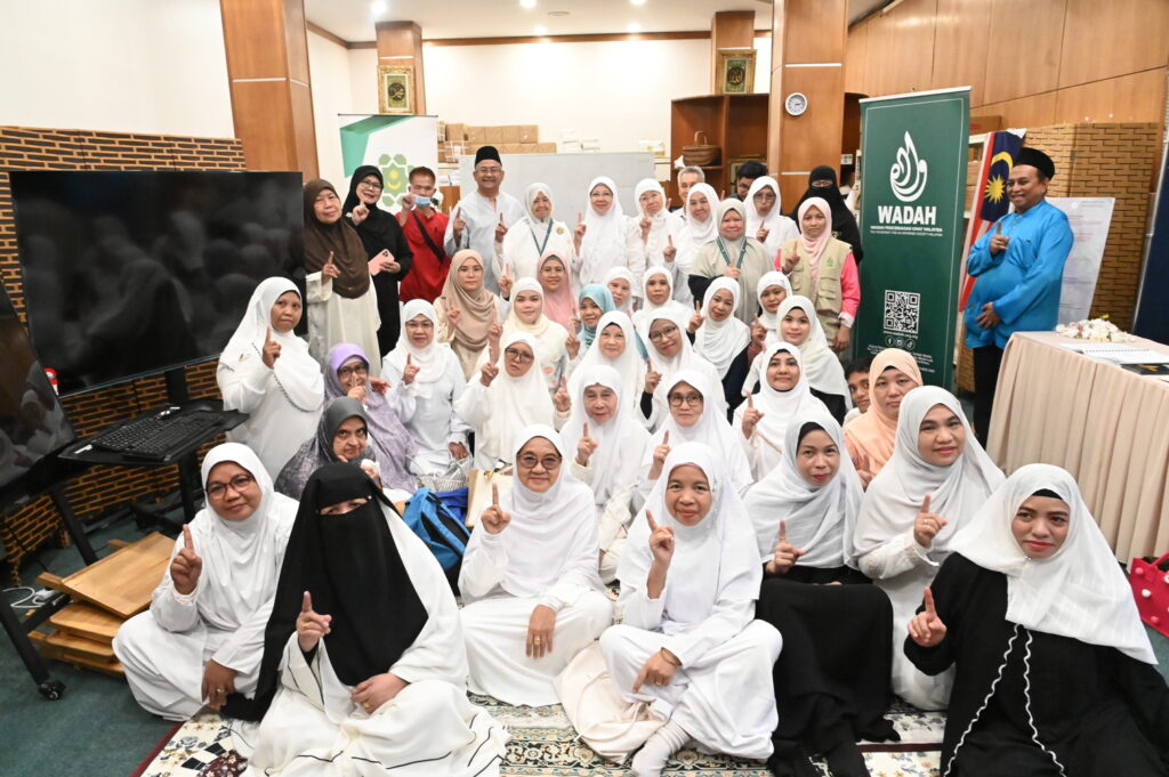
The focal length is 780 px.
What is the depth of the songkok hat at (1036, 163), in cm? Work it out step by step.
Edges: (1015, 154), (1055, 171)
Actual size ≈ 21.8 cm
Size in pixels = √((1055 − 1015)² + (171 − 154)²) = 43 px
Depth = focal length × actual size ÷ size in pixels = 780 × 21.8 ÷ 43 = 395.4 cm
